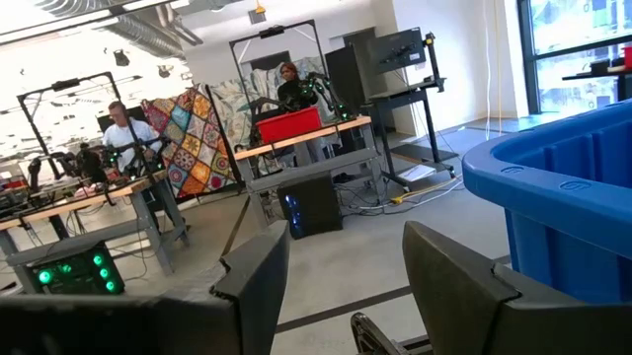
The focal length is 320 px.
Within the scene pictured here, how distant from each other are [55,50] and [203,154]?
7.146ft

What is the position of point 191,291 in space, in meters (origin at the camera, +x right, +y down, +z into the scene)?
(-0.025, 0.021, 0.061)

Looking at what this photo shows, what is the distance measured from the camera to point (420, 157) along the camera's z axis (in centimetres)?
395.7

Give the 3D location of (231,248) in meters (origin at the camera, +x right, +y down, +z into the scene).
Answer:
(-0.814, 0.639, 2.974)

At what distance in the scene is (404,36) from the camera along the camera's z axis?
2910 millimetres

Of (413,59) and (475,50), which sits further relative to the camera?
(475,50)

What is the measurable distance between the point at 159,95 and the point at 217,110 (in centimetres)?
89.3

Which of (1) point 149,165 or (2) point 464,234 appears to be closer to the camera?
(2) point 464,234

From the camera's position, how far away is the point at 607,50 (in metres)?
3.71

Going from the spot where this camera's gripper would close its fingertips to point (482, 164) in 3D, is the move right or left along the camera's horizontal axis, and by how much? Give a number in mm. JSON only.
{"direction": "right", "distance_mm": 87}

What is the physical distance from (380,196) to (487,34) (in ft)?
11.87

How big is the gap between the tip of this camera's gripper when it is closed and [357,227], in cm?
267.0

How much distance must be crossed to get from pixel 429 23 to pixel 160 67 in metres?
4.14

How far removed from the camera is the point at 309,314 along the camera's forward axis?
1.79 m

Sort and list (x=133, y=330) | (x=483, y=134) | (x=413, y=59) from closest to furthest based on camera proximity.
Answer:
(x=133, y=330)
(x=413, y=59)
(x=483, y=134)

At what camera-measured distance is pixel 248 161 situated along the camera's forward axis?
287.7 centimetres

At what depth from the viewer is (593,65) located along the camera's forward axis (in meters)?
2.09

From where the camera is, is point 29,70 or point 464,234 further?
point 29,70

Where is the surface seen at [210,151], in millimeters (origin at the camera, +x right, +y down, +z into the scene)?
(-1716, -464, 5066)

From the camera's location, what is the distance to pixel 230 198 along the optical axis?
484.0 centimetres

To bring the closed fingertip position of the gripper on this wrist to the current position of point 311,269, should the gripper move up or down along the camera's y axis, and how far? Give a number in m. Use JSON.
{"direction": "down", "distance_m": 0.612}

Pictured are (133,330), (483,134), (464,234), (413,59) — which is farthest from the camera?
(483,134)

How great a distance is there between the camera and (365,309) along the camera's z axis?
1.70m

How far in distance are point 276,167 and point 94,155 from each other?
1.61 metres

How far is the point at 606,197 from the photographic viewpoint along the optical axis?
0.12 m

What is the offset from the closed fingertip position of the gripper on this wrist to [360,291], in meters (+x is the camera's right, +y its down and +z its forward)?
(0.236, 0.630, 1.757)

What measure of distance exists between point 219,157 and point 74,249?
9.059 feet
